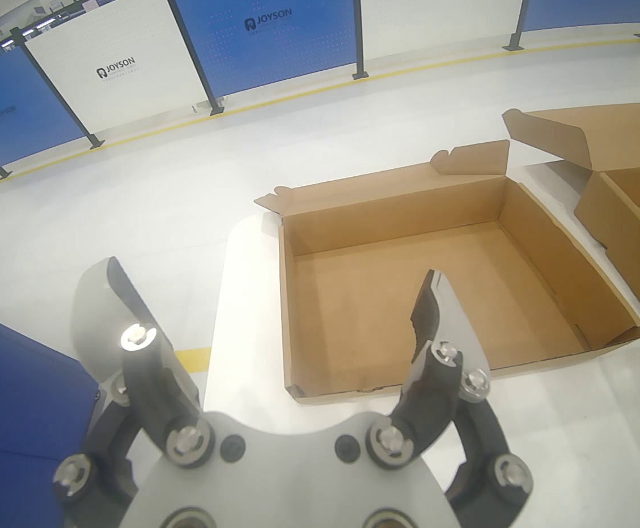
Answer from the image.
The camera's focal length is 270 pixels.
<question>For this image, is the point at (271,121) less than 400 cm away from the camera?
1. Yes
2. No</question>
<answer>1. Yes</answer>
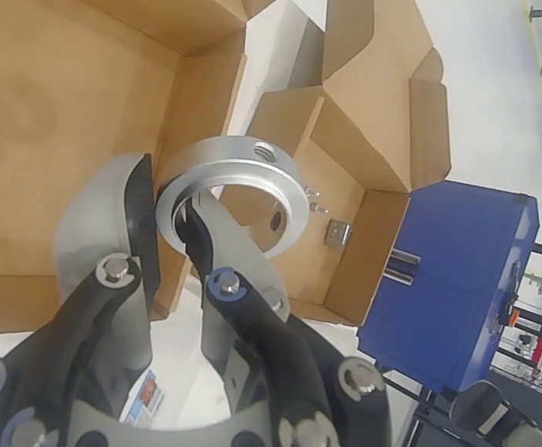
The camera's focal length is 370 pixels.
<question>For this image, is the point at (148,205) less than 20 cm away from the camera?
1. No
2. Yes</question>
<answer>2. Yes</answer>
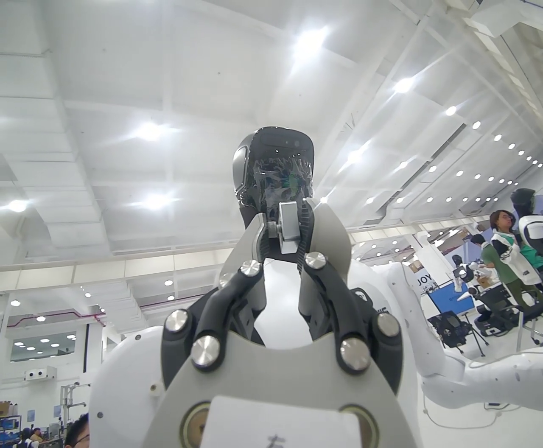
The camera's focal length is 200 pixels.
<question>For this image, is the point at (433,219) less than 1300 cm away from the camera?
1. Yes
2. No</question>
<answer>1. Yes</answer>
